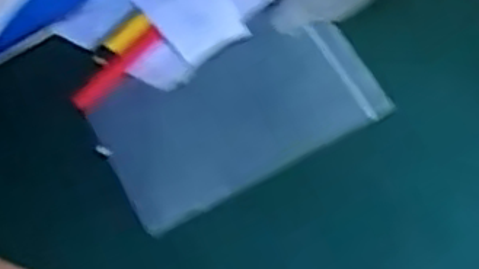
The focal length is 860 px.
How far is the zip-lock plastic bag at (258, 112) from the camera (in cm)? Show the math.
Edge pixels: (116, 176), (355, 50)
True size ~ 13.1 cm
Apparent size = sqrt((355 - 116)**2 + (176 - 50)**2) = 270 px
Depth = focal length * true size / apparent size = 860 * 13.1 / 270 = 41.7 cm
